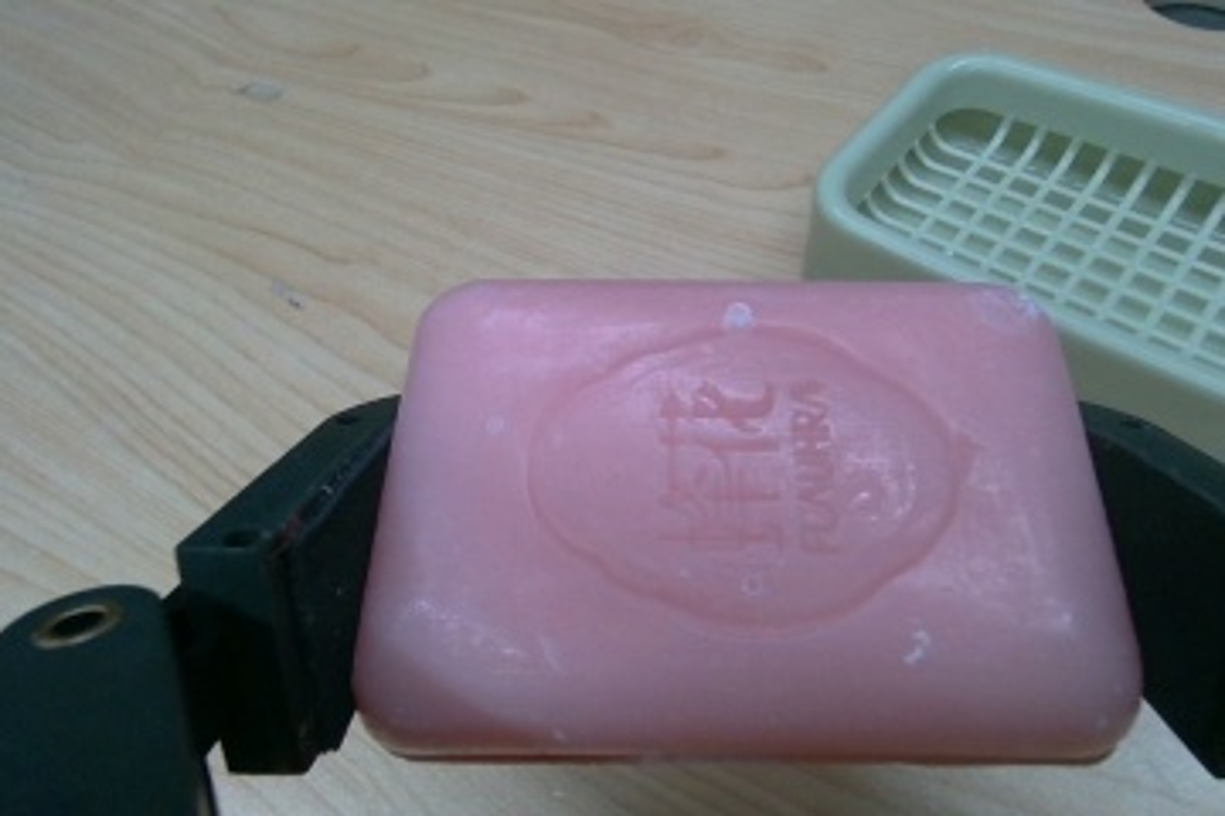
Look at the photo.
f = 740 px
**Question:** Which way does the pink soap bar @ (743, 549) have to go in the picture to reach the green soap dish @ (1185, 229)? Up or down?
**Answer:** up

**Question:** Toward the green soap dish @ (1185, 229): must the pink soap bar @ (743, 549) shift left or right in the frame?
**Answer:** right

**Question:** Is the pink soap bar @ (743, 549) narrow enough for the jaws at an opening of 2.4 cm? Reply YES or NO.
**Answer:** NO

